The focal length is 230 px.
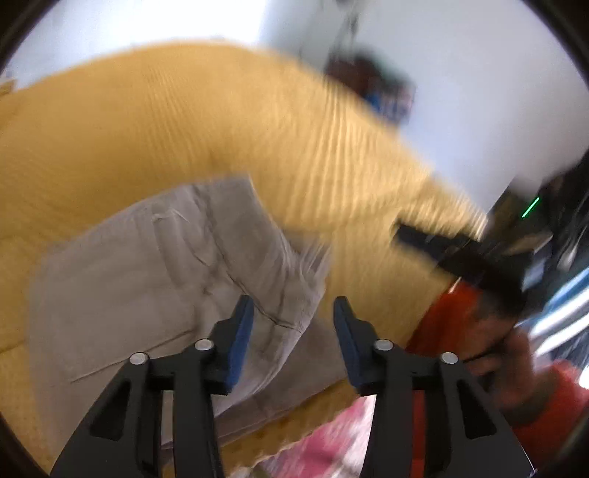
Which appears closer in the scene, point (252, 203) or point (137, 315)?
point (137, 315)

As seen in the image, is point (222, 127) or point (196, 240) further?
point (222, 127)

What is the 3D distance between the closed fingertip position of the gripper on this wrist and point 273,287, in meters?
0.12

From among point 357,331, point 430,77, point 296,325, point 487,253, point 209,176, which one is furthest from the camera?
point 430,77

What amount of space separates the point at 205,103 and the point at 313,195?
34.9 centimetres

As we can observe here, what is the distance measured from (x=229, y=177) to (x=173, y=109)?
0.27 meters

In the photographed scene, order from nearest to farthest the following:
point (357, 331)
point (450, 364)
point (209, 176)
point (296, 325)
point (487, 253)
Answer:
1. point (450, 364)
2. point (357, 331)
3. point (487, 253)
4. point (296, 325)
5. point (209, 176)

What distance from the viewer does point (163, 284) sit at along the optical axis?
0.21 metres

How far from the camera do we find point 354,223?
332mm

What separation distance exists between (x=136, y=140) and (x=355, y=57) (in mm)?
1913

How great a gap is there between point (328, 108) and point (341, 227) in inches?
17.35

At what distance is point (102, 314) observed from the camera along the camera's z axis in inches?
6.78

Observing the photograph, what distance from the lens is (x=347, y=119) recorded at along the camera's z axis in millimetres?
553

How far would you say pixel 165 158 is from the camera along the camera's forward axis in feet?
0.99

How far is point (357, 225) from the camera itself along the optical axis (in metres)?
0.33

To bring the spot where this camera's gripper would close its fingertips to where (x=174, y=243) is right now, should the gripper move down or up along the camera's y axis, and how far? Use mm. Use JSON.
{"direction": "up", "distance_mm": 37}

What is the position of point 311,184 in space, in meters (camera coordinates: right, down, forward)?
(0.034, -0.097, 0.351)

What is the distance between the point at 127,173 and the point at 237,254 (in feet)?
0.73

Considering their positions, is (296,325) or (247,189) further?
(247,189)

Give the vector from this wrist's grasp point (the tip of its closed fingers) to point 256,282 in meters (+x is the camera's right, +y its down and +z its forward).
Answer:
(-0.036, 0.005, 0.113)

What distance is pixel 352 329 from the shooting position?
94 mm

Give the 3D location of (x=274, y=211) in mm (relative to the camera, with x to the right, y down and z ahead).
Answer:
(-22, -45, 299)

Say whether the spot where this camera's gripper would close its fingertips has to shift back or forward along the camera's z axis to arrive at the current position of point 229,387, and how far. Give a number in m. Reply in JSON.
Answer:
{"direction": "back", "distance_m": 0.063}

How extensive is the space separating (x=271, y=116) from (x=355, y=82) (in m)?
1.50

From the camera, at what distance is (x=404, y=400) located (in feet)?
0.16

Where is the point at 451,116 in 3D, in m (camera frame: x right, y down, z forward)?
(1.378, -1.112, 1.365)

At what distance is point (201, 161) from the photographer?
31.8 centimetres
